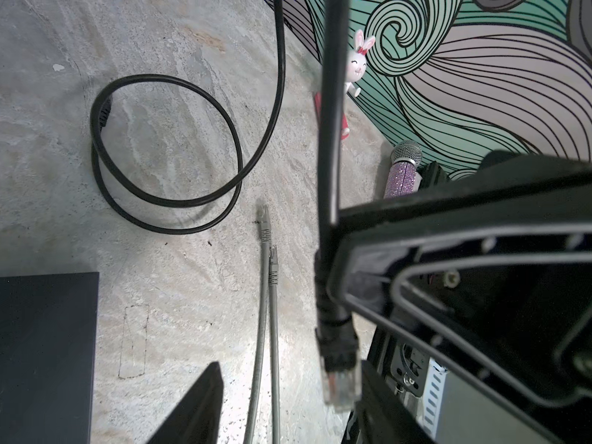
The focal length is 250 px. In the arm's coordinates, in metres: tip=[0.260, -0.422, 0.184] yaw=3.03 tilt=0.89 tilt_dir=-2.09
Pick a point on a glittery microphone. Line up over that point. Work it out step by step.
Glittery microphone: pixel (401, 173)
Where the gripper would land: (286, 372)
Gap right in the picture ≈ 0.276 m
Gap up in the picture ≈ 0.223 m
Picture right, in the arm's axes = (cos(yaw), sin(yaw)) = (cos(3.03), sin(3.03)) = (-0.994, 0.111)
Picture up, in the arm's axes = (-sin(yaw), cos(yaw)) = (-0.111, -0.994)
Move = gap right * picture right + gap up * picture up = 0.276 * (-0.994, 0.111) + 0.223 * (-0.111, -0.994) = (-0.299, -0.191) m
Goal = tip + move = (0.260, -0.422) + (-0.299, -0.191) = (-0.039, -0.613) m
Distance to move = sqrt((-0.299)^2 + (-0.191)^2) = 0.355 m
Lined up before the move (within 0.02 m)? 0.355 >= 0.02, so no
